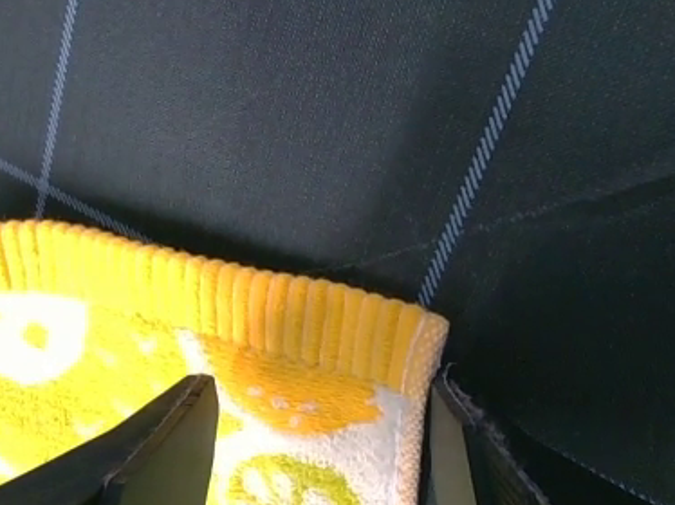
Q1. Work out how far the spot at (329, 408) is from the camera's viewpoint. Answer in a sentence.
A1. The distance between the lens and the spot at (329, 408) is 15.3 cm.

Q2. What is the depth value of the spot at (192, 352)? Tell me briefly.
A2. The scene depth at the spot at (192, 352) is 16.4 cm.

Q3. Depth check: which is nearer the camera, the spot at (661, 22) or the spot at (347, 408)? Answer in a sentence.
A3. Comparing the spot at (661, 22) and the spot at (347, 408), the smaller distance from the camera belongs to the spot at (661, 22).

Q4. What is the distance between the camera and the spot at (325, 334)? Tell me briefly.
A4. The spot at (325, 334) is at a depth of 14.9 cm.

